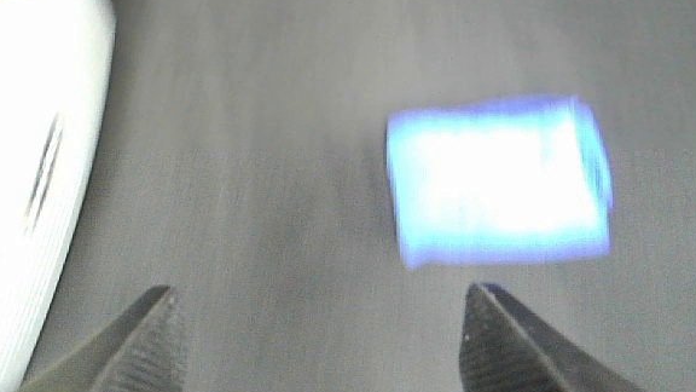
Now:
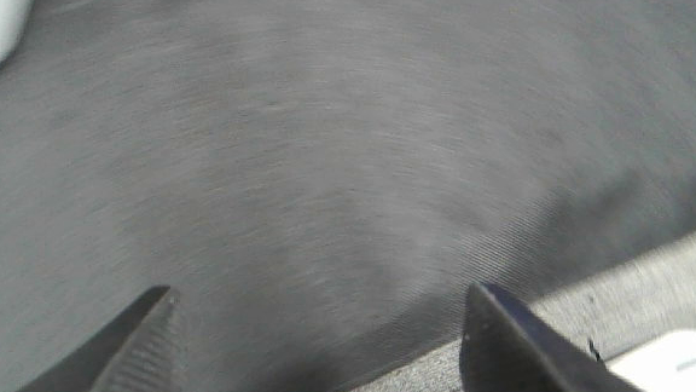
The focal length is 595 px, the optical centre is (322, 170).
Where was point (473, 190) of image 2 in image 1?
out of view
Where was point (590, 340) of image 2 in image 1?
out of view
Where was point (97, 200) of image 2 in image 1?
out of view
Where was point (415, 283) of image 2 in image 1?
out of view
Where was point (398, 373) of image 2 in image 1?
out of view
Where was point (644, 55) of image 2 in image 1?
out of view
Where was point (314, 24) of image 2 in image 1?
[296, 377]
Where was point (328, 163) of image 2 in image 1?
out of view
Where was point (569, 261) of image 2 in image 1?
out of view
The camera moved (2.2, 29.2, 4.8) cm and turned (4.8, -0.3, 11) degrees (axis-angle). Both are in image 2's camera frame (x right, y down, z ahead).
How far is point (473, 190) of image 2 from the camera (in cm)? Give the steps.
In image 1: out of view, so can't triangulate
Depth by eye ≈ 36.0 cm
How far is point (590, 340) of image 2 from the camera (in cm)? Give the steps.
In image 1: out of view, so can't triangulate
Depth by eye ≈ 33.5 cm
